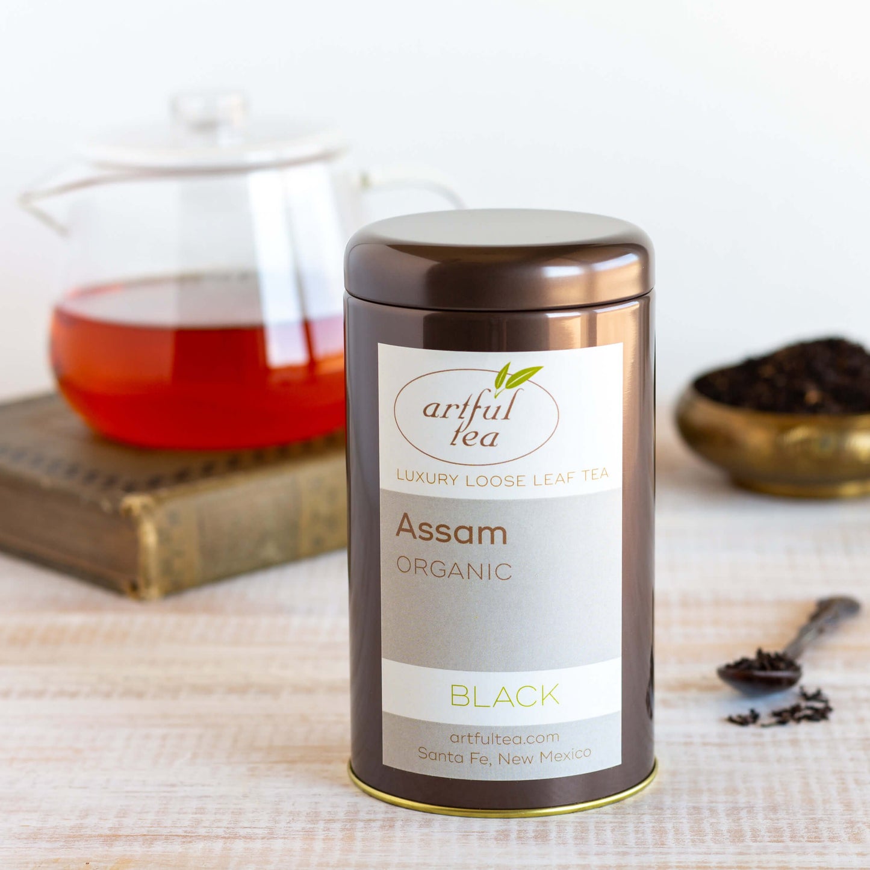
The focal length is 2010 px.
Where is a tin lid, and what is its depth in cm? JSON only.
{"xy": [498, 261], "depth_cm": 49.9}
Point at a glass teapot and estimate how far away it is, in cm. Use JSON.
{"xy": [205, 277], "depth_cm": 77.4}
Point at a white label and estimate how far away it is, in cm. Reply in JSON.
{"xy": [500, 560], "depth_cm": 51.9}
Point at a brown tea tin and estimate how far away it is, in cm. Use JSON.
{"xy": [501, 510], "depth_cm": 51.5}
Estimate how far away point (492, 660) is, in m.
0.53
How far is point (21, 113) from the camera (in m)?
0.97
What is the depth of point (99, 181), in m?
0.76
